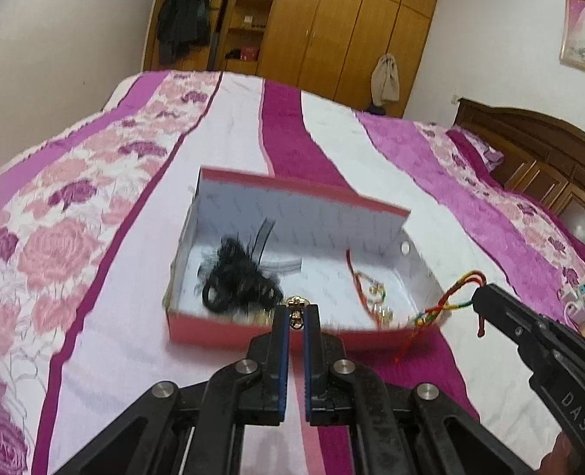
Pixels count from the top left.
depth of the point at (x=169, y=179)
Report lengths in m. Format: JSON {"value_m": 0.398}
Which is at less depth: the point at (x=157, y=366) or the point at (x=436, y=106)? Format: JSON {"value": "point at (x=157, y=366)"}
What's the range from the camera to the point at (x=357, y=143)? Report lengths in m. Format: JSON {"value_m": 0.955}
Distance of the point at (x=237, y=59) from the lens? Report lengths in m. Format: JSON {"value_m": 2.216}
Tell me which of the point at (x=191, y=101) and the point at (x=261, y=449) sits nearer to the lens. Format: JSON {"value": "point at (x=261, y=449)"}
